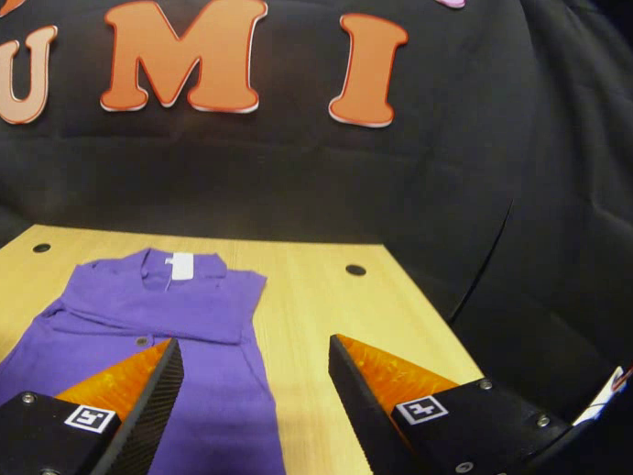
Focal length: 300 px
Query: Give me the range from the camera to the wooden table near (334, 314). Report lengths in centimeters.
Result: 57.2 centimetres
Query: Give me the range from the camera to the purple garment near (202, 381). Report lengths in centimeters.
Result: 34.0 centimetres
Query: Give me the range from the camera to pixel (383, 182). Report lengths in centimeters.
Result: 73.3 centimetres
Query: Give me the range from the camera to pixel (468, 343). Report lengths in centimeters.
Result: 92.4 centimetres
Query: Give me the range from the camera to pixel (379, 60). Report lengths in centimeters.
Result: 53.3 centimetres
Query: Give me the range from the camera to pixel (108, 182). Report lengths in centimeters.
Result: 57.6 centimetres
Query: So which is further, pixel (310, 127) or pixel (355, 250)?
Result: Pixel (355, 250)
